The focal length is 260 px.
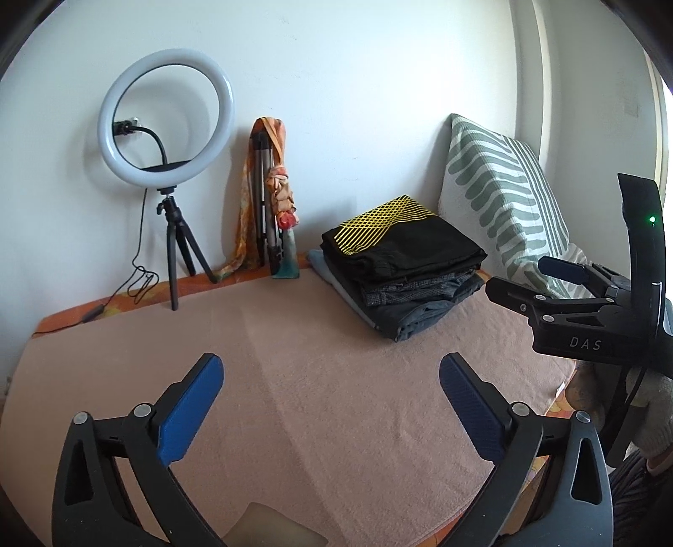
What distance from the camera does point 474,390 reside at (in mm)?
75

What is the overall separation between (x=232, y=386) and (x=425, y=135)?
761 mm

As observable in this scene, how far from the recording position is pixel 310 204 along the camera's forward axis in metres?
0.59

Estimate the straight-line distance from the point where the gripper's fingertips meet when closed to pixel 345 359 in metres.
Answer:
0.24

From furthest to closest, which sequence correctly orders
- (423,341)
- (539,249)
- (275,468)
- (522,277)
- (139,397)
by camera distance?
(539,249), (522,277), (423,341), (139,397), (275,468)

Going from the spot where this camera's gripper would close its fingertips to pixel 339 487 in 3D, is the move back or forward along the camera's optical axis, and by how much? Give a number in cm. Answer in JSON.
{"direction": "forward", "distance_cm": 6.6}

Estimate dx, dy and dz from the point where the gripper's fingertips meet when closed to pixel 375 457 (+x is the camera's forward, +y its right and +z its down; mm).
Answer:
(97, 48, 158)

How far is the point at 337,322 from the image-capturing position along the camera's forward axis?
422 millimetres

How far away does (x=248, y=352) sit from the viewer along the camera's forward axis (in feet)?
1.16

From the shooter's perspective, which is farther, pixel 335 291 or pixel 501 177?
pixel 501 177

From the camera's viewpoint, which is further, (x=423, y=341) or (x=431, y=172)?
(x=431, y=172)

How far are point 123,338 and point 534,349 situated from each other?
541mm

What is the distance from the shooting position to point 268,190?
45.0 centimetres

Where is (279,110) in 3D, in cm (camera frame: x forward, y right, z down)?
(45.1, -10.9, -35.1)

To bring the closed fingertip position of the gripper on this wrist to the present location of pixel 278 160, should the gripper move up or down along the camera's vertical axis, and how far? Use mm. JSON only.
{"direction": "up", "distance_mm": 247}

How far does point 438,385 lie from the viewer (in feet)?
1.02

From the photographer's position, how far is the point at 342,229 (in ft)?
1.61

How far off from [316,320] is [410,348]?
0.16 m

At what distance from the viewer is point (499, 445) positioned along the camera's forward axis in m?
0.05

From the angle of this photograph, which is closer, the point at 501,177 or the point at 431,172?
the point at 501,177

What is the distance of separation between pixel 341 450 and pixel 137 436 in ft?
0.80

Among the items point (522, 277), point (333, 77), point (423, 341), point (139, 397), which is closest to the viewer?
point (139, 397)

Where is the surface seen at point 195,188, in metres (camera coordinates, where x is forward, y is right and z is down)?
(0.454, -0.279, -0.185)

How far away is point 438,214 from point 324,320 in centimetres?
52.9

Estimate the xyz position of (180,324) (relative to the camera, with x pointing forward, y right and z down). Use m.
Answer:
(0.391, -0.264, 0.080)

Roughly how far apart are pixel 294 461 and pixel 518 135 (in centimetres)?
136.1

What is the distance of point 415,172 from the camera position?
2.230ft
